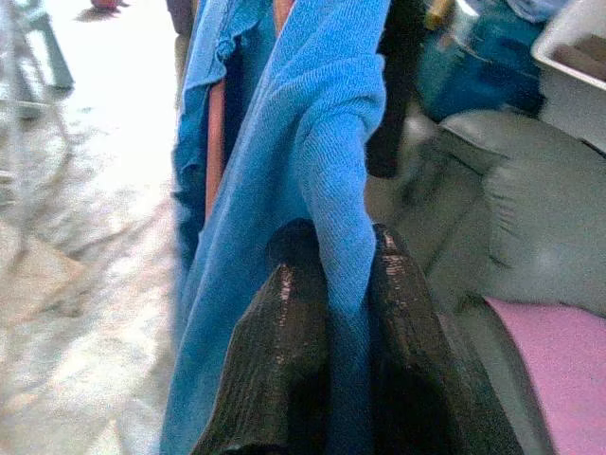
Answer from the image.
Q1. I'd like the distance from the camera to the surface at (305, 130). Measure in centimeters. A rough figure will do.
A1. Around 8 centimeters.

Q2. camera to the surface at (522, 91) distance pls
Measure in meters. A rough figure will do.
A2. 0.86 meters.

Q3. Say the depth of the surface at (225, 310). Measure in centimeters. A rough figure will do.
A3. I'd say 11 centimeters.

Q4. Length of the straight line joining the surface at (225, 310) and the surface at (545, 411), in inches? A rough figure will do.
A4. Around 22 inches.

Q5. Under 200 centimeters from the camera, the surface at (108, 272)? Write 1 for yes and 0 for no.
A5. 1

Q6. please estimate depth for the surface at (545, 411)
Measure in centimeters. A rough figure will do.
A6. Its depth is about 49 centimeters.

